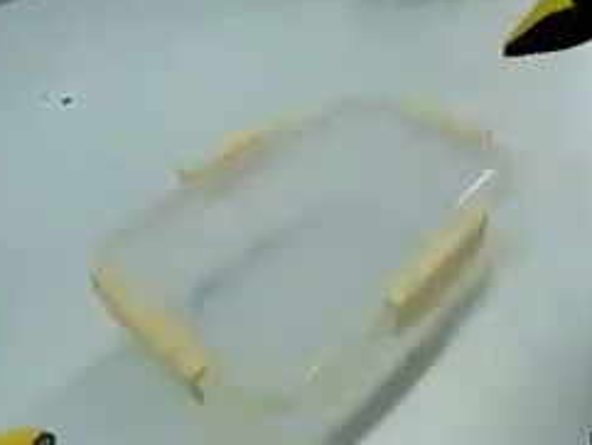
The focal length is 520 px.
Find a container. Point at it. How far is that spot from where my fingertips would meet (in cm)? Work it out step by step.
Where the fingertips would meet: at (337, 396), depth ≈ 12.4 cm
Container: at (315, 252), depth ≈ 28.5 cm
Ahead = object depth − fingertip depth = 28.5 − 12.4 = 16.1 cm
Right of the fingertips ≈ -1.5 cm
Down from the fingertips ≈ -1.9 cm
Total distance = √(ahead² + right² + down²) = √(16.1² + (-1.5)² + (-1.9)²) = 16.3 cm
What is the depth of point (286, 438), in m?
0.196
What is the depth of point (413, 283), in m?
0.175
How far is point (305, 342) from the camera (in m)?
0.235
